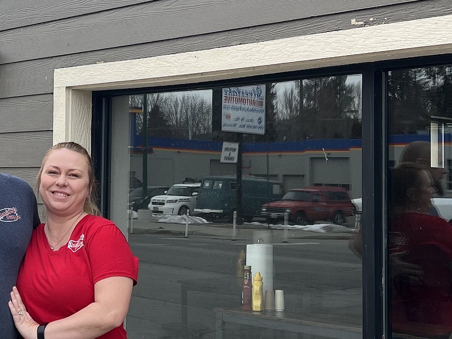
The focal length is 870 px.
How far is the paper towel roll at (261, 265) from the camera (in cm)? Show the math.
Opposite edges: (264, 243), (264, 294)
True span ~ 20.9 cm
Span in the image = 294 - 243 = 51 px
Depth = focal length * true span / span in the image = 870 * 20.9 / 51 = 356.5 cm
